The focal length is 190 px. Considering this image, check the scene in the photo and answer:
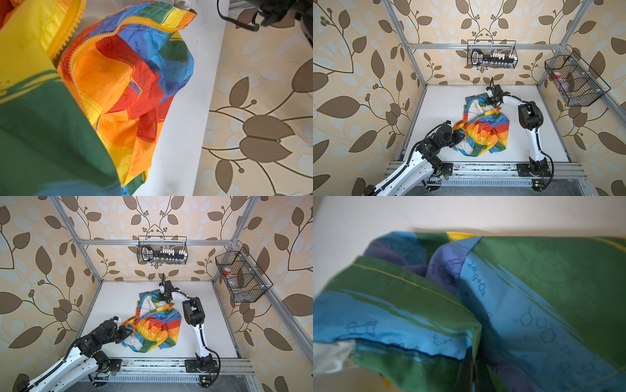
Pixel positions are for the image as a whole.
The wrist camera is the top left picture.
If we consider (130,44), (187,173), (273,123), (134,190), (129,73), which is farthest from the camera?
(273,123)

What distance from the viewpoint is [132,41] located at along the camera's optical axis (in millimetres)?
257

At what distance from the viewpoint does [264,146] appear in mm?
746

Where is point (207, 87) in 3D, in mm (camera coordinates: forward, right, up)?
(728, 161, 28)

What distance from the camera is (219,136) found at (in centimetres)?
81.1

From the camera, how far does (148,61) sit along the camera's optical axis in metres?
0.300

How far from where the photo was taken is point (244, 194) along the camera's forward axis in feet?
2.382

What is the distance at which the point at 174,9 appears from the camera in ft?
0.966

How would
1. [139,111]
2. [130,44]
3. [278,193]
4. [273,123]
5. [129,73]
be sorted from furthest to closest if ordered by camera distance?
[273,123], [278,193], [139,111], [130,44], [129,73]

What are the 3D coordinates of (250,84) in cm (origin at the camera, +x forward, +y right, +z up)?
(82.1, 32.7, 3.7)

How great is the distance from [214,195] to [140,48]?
674 millimetres

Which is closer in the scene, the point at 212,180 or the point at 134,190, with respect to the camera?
the point at 134,190

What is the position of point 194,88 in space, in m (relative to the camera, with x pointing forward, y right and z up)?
(0.618, 0.102, 0.020)

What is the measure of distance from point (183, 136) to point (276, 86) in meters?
0.401

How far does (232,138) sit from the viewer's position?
0.792m

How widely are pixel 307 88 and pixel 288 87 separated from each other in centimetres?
4.6

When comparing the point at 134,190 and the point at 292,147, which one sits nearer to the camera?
the point at 134,190

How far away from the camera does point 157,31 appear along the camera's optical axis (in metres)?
0.286

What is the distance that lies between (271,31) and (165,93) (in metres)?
0.680

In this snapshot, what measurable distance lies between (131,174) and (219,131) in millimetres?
577

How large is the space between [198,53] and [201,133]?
0.258m

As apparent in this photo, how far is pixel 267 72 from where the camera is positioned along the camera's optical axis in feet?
2.659

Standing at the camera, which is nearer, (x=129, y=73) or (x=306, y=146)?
(x=129, y=73)
